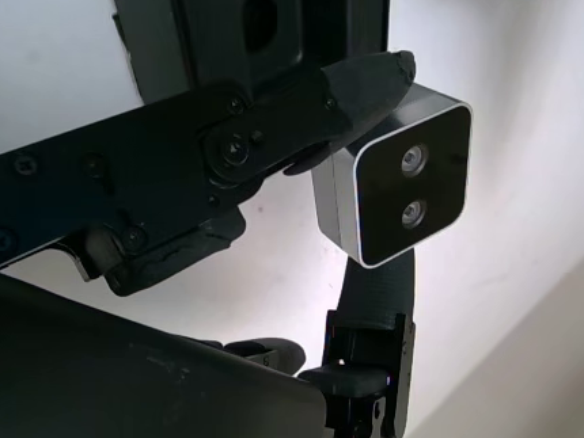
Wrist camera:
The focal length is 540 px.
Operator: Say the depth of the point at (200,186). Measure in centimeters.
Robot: From the viewpoint of this photo, the point at (200,186) is 8.8 centimeters away.
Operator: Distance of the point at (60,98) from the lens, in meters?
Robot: From where the picture was taken, the point at (60,98) is about 0.172 meters away.
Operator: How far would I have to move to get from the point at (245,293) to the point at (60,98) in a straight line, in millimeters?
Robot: The direct distance between the point at (245,293) and the point at (60,98) works out to 146 millimeters.
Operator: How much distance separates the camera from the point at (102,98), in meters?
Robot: The depth of the point at (102,98) is 0.181 meters.
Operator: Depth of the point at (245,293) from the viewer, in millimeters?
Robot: From where the picture was taken, the point at (245,293) is about 285 millimeters away.
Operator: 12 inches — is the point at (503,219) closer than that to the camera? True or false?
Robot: False
